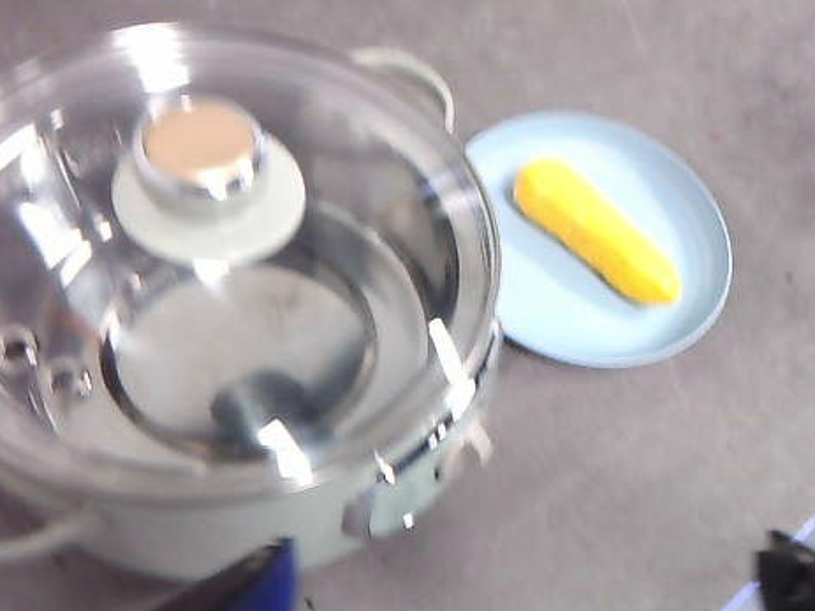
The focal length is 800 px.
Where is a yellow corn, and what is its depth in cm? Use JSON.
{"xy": [595, 231], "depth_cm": 51.7}
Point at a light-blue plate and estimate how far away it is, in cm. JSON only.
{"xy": [683, 300], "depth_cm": 53.6}
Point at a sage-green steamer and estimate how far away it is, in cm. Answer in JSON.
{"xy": [166, 523], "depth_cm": 30.9}
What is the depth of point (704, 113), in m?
0.628
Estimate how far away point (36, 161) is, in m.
0.350
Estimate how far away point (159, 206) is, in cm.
30.7
